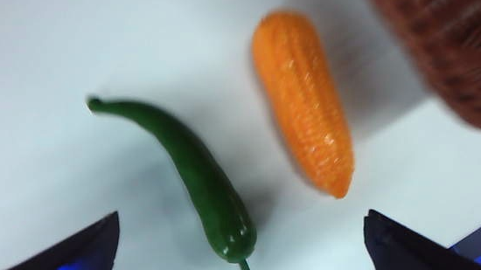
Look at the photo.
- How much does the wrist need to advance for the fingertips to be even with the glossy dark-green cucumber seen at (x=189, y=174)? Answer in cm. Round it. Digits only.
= 13
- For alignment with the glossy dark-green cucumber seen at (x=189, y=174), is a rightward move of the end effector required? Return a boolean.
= False
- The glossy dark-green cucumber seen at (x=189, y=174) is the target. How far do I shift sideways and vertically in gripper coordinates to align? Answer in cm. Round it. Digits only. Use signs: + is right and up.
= -4, -4
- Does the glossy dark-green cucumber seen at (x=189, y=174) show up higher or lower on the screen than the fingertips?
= Higher
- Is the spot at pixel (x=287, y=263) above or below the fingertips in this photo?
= Below
